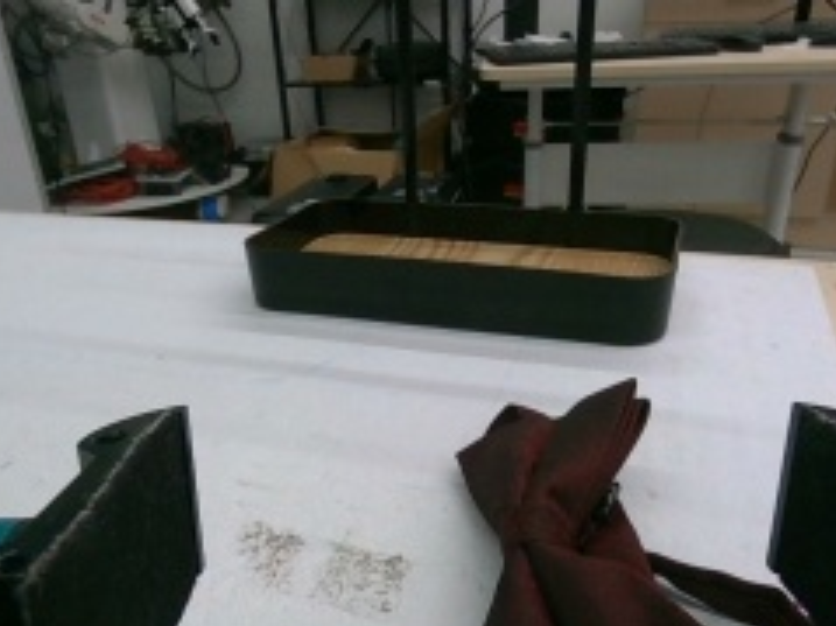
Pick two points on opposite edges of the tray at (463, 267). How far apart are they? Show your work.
Actual size ≈ 18.8 cm
Opposite edges: (249, 258), (671, 282)
Size in the image = √((671 − 249)² + (282 − 258)²) = 423 px
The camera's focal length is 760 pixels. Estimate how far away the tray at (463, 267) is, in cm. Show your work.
Distance from the camera = focal length × actual size ÷ size in the image = 760 × 18.8 ÷ 423 = 33.8 cm
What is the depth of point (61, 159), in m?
2.991
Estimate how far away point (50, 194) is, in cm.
280.9
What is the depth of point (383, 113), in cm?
333.2
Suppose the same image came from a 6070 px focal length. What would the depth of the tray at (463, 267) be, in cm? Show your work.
Distance from the camera = focal length × actual size ÷ size in the image = 6070 × 18.8 ÷ 423 = 269.8 cm
